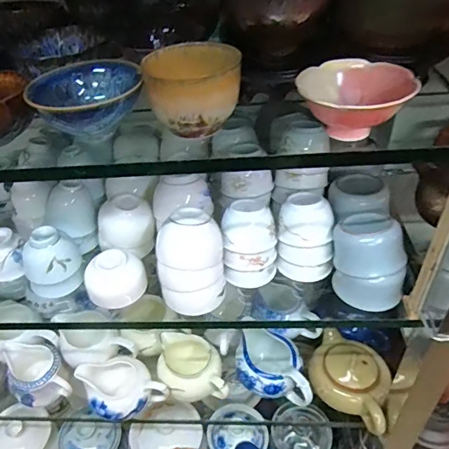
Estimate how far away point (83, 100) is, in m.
0.317
